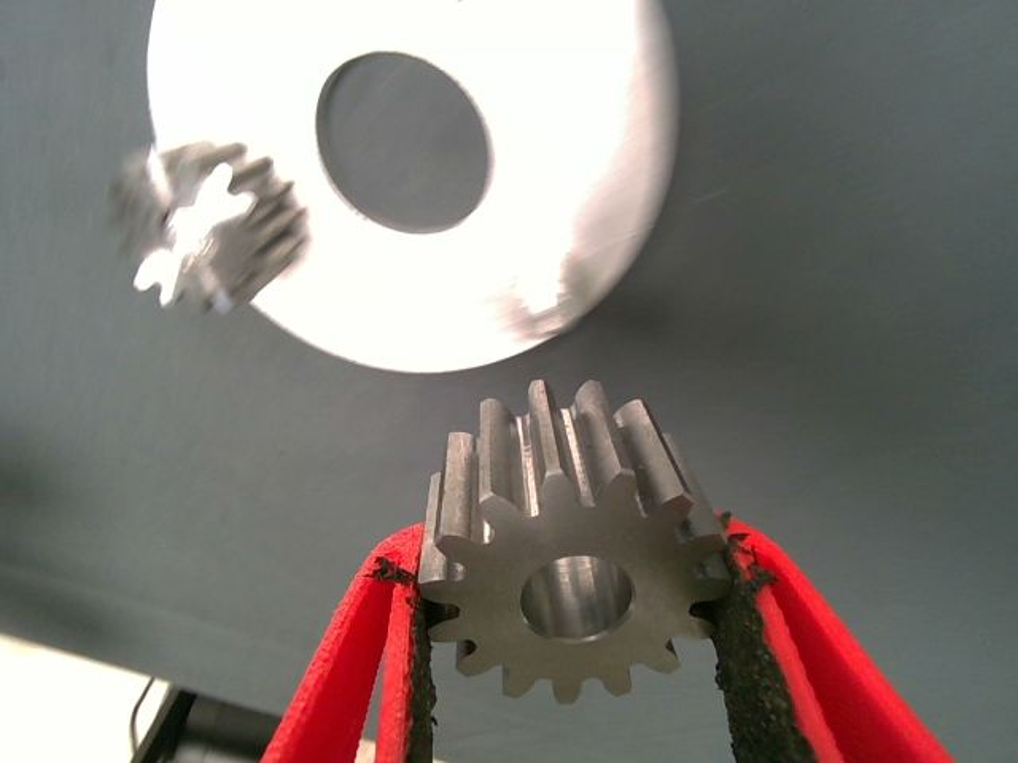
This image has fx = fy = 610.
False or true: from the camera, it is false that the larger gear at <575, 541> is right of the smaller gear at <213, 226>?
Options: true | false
false
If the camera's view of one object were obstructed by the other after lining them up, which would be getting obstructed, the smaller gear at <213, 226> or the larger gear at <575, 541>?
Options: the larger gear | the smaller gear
the smaller gear
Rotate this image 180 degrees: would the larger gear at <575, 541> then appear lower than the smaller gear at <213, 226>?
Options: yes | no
no
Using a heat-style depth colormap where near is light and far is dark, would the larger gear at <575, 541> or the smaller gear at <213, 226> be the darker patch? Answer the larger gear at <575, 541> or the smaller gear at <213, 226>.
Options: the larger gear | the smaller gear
the smaller gear
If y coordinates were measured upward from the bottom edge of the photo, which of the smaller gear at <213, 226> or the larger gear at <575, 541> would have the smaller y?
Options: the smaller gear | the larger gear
the larger gear
